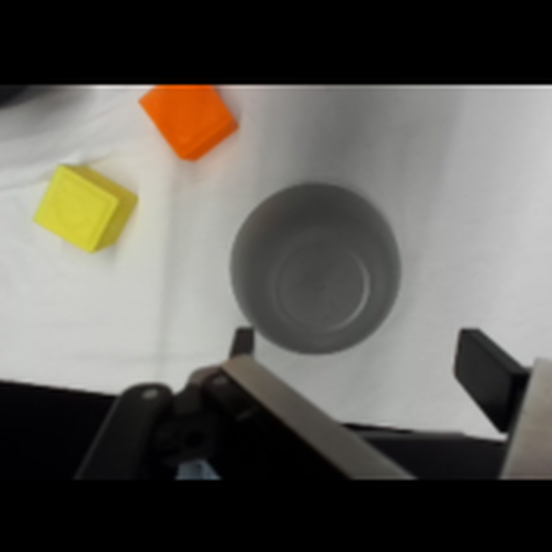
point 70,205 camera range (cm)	32
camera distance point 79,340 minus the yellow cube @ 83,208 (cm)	8
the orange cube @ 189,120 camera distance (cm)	31
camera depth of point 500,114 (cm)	36
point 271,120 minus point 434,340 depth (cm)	-6
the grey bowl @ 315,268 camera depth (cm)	34
